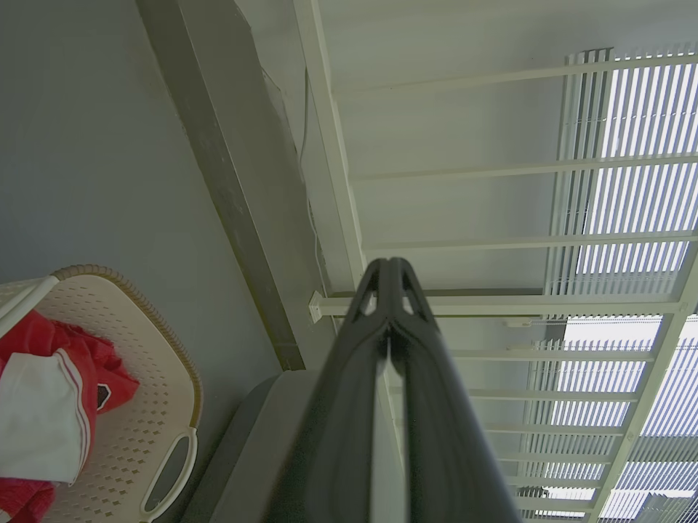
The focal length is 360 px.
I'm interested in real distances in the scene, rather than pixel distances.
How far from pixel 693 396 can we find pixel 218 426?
151.2 cm

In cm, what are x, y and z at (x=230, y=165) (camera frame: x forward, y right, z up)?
(69.6, -22.7, 18.6)

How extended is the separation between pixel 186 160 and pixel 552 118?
837 mm

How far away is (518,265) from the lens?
1.021 m

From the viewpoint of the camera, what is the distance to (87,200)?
0.496m

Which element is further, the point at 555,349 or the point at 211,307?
the point at 555,349

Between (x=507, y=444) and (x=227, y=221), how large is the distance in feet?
4.021

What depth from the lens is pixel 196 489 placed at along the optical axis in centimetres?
67.0

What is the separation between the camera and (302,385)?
74.9 centimetres

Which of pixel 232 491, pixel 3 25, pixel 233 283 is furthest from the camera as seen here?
pixel 233 283

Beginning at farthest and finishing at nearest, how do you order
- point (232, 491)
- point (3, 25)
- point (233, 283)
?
1. point (233, 283)
2. point (232, 491)
3. point (3, 25)

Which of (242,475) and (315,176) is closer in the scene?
(242,475)

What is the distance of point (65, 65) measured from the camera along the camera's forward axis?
46.1 centimetres

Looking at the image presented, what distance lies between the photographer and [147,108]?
0.592 meters

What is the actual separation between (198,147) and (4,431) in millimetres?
511

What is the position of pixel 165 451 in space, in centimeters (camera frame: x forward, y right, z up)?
(46.2, -23.0, -23.9)

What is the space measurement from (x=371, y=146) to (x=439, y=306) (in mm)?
484

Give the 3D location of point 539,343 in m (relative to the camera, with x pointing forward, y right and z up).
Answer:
(1.046, 0.578, -0.249)

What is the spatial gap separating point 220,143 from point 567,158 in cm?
76.4

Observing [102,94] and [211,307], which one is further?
[211,307]

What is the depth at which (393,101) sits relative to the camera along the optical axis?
2.962ft

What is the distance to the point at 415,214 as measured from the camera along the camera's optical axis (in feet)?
3.412

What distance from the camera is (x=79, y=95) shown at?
48.1 cm
